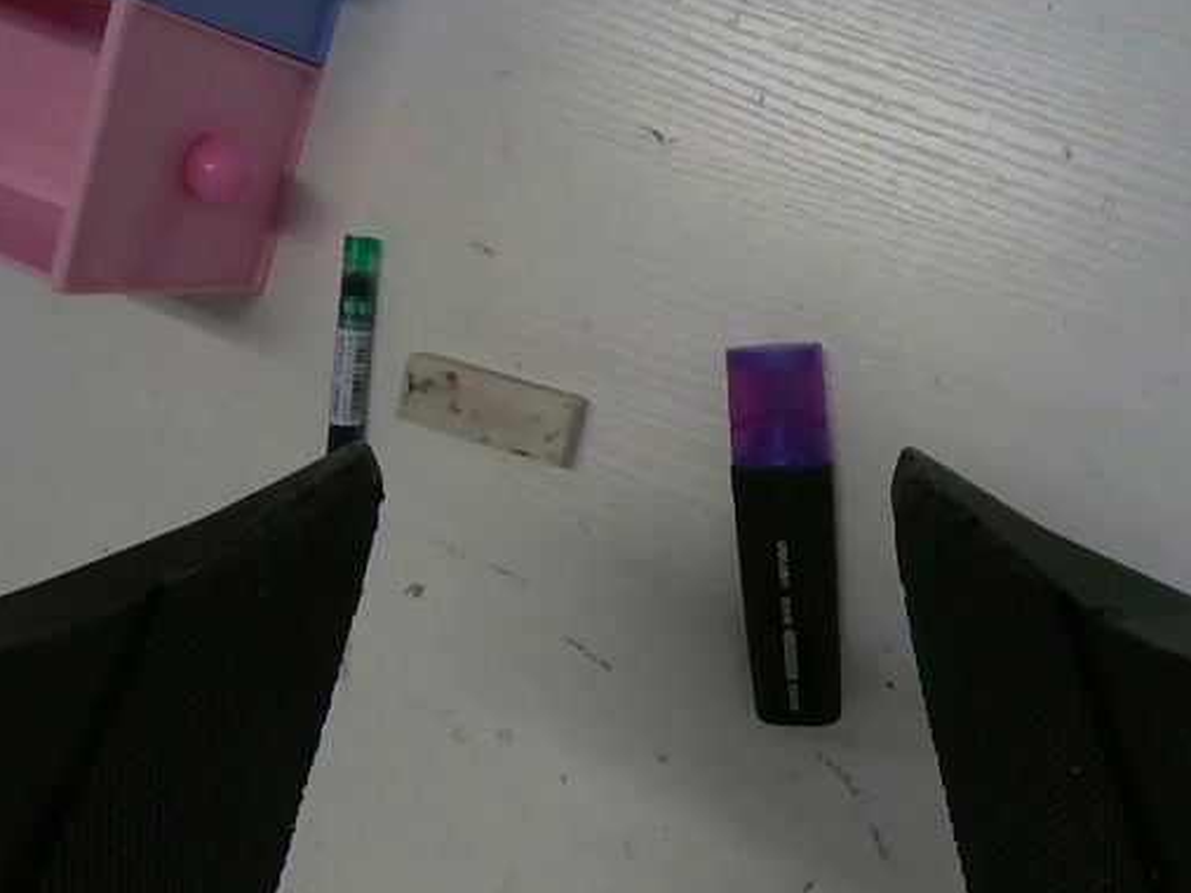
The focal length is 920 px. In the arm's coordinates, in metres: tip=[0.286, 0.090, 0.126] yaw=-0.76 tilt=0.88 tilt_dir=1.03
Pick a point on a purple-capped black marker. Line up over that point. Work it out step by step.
Purple-capped black marker: at (778, 412)
Where the gripper would land: (743, 414)
Error right in the image ~ 0.010 m
Error up in the image ~ 0.001 m
Image right, in the arm's axes = (cos(yaw), sin(yaw)) = (cos(-0.76), sin(-0.76)) = (0.725, -0.689)
Image up, in the arm's axes = (-sin(yaw), cos(yaw)) = (0.689, 0.725)
Move = error right * image right + error up * image up = 0.010 * (0.725, -0.689) + 0.001 * (0.689, 0.725) = (0.008, -0.006) m
Goal = tip + move = (0.286, 0.090) + (0.008, -0.006) = (0.294, 0.084) m
Distance to move = sqrt(0.008**2 + (-0.006)**2) = 0.010 m
Lined up before moving (within 0.02 m)? 0.010 < 0.02, so yes
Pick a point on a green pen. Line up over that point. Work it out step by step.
Green pen: at (360, 252)
Where the gripper would land: (743, 414)
Error right in the image ~ -0.119 m
Error up in the image ~ 0.045 m
Image right, in the arm's axes = (cos(yaw), sin(yaw)) = (cos(-0.76), sin(-0.76)) = (0.725, -0.689)
Image up, in the arm's axes = (-sin(yaw), cos(yaw)) = (0.689, 0.725)
Move = error right * image right + error up * image up = -0.119 * (0.725, -0.689) + 0.045 * (0.689, 0.725) = (-0.055, 0.115) m
Goal = tip + move = (0.286, 0.090) + (-0.055, 0.115) = (0.231, 0.205) m
Distance to move = sqrt((-0.055)**2 + 0.115**2) = 0.127 m
Lined up before moving (within 0.02 m)? 0.127 >= 0.02, so no
